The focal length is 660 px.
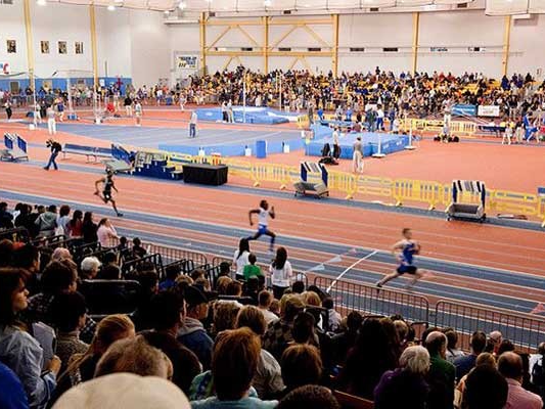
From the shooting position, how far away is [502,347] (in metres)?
8.55

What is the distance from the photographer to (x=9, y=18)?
5817 cm

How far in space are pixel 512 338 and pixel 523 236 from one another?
8073 millimetres

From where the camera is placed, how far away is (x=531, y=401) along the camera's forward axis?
18.9 ft

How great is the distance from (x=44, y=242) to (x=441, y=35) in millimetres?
50773

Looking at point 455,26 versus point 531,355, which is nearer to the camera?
point 531,355

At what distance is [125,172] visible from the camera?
30.0 metres

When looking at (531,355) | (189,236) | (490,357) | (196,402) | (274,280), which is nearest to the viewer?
(196,402)

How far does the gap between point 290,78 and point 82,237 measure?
53185mm

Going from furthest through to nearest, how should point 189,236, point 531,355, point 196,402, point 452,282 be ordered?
point 189,236, point 452,282, point 531,355, point 196,402

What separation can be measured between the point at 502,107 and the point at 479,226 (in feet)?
111

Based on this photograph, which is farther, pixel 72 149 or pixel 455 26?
pixel 455 26

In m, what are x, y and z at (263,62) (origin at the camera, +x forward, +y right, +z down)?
(68.76, -0.96, -14.86)

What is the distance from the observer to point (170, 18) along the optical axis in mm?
72456

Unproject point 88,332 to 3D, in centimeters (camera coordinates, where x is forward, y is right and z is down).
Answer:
(607, -170, 119)

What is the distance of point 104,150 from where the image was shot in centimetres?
3231

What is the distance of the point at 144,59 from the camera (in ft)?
231

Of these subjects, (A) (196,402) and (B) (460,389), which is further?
(B) (460,389)

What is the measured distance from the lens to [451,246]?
1868cm

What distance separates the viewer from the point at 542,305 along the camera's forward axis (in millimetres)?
14318

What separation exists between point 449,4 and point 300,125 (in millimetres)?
14189

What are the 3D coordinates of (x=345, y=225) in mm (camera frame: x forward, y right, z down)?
(20844, 2311, 667)

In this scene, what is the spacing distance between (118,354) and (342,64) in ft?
207
